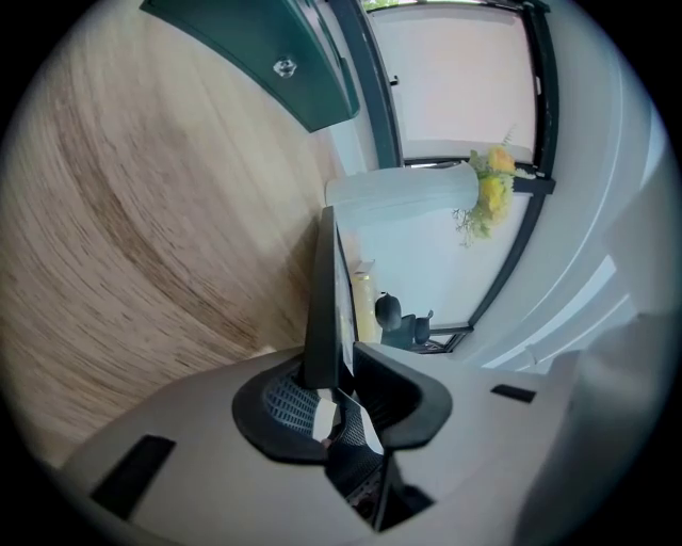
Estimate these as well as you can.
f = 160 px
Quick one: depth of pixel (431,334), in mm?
1698 mm
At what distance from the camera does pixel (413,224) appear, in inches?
31.8 in
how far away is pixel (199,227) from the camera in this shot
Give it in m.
0.065 m
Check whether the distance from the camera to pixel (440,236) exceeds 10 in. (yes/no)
yes
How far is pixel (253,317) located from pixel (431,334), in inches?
82.8 in
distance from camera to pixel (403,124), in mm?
560 mm
